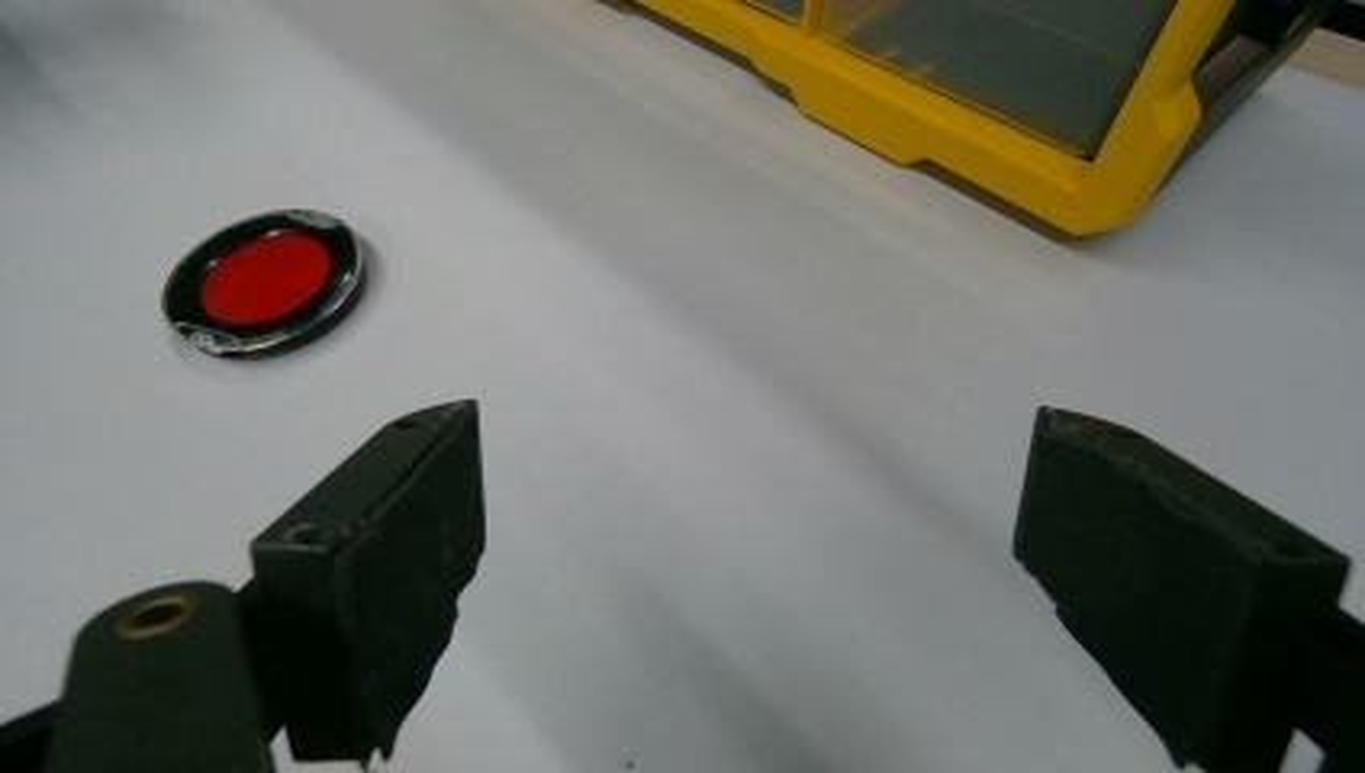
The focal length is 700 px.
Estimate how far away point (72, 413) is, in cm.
21.0
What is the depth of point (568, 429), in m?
0.200
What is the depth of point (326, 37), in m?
0.337
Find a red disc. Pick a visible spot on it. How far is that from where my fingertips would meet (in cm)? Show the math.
Where the fingertips would meet: pixel (736, 427), depth ≈ 11.2 cm
Red disc: pixel (268, 278), depth ≈ 22.9 cm
Ahead = object depth - fingertip depth = 22.9 - 11.2 = 11.7 cm
Right of the fingertips ≈ -14.4 cm
Down from the fingertips ≈ -4.2 cm
Straight-line distance = √(ahead² + right² + down²) = √(11.7² + (-14.4)² + (-4.2)²) = 19.0 cm
